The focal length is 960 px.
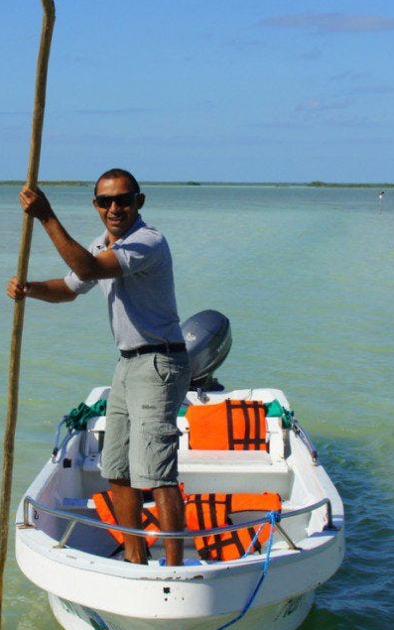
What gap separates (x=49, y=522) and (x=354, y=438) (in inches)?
197

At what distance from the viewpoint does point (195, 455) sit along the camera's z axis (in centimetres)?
689

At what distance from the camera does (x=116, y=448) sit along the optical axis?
5.09m

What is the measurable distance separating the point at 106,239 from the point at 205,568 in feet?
5.73

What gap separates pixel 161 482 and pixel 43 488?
1318 mm

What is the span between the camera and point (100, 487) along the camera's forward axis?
22.3 feet

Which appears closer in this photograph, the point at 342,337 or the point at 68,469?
the point at 68,469

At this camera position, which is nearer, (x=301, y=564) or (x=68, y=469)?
(x=301, y=564)

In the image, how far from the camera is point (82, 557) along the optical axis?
15.1 feet

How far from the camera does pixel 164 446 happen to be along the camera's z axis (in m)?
4.78

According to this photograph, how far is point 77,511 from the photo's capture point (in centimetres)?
620

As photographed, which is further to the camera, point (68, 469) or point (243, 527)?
point (68, 469)

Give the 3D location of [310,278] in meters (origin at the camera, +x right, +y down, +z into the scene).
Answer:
(2.95, -0.95, 24.98)

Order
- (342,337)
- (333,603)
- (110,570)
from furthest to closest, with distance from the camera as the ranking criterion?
1. (342,337)
2. (333,603)
3. (110,570)

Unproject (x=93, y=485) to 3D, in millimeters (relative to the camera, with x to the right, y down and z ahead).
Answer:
(-736, 1218, 6788)

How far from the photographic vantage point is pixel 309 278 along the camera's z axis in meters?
25.0

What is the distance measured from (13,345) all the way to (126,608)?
1621 mm

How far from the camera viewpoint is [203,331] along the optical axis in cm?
862

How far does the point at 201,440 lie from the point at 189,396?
0.97 metres

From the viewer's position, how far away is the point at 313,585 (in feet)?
15.9

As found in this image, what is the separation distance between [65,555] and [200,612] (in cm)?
80

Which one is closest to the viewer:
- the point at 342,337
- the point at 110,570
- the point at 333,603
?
the point at 110,570

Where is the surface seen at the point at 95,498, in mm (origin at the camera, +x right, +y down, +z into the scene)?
(-643, 1166, 6040)
